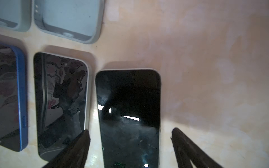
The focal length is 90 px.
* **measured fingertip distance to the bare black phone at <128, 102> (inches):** 1.1
